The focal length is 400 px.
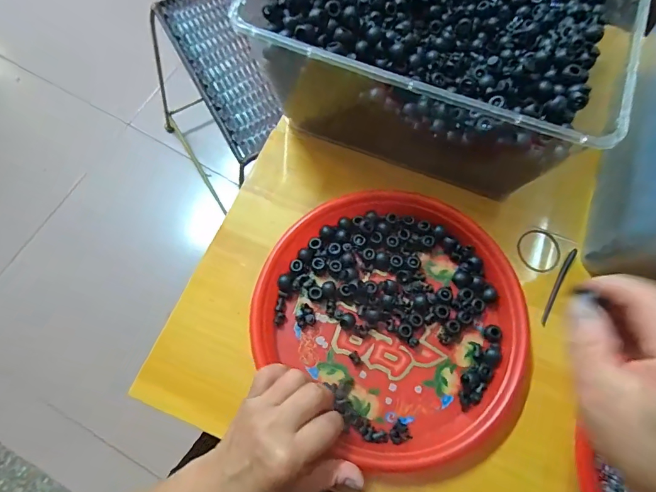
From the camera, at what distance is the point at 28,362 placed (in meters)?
1.13

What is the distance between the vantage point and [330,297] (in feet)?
1.23

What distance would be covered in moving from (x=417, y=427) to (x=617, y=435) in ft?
0.57

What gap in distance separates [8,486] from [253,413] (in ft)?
2.71

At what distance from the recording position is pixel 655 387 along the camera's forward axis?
0.610ft

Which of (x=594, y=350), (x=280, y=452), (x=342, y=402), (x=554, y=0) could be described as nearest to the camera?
(x=594, y=350)

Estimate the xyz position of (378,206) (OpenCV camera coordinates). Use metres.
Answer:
(0.051, -0.038, 0.392)

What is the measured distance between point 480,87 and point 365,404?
0.29 meters

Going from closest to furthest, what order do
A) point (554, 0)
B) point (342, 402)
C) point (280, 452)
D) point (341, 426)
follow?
point (280, 452)
point (341, 426)
point (342, 402)
point (554, 0)

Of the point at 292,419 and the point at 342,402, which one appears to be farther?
the point at 342,402

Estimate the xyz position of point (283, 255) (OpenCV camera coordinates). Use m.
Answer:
(-0.041, 0.009, 0.371)

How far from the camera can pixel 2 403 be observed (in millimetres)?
1100

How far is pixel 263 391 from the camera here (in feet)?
1.00

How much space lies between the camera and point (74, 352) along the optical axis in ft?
4.12

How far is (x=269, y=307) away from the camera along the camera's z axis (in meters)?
0.36

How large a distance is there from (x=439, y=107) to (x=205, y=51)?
54.2 cm

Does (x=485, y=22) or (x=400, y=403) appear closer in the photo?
(x=400, y=403)

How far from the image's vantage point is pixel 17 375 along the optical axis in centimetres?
111.6

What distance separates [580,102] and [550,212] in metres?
0.18

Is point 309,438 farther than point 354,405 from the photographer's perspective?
No

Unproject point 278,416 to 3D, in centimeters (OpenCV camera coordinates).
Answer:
(-3.6, 12.4, 28.6)

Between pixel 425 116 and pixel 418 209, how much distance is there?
0.09 meters

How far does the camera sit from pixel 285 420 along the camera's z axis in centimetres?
28.4
